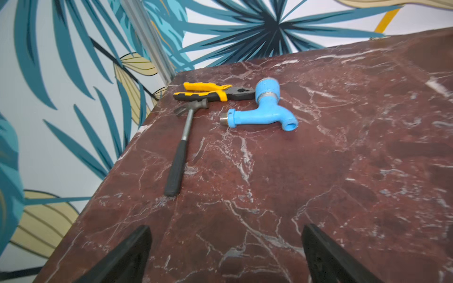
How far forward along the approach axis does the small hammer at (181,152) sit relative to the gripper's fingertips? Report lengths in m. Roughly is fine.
About 0.14 meters along the axis.
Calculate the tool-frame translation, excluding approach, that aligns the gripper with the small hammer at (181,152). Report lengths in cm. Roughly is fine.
You'd move 7 centimeters left and 3 centimeters down.
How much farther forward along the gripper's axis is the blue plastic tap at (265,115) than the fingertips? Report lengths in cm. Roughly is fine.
Roughly 15 centimeters.
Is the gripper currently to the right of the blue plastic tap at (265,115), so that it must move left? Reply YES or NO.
NO
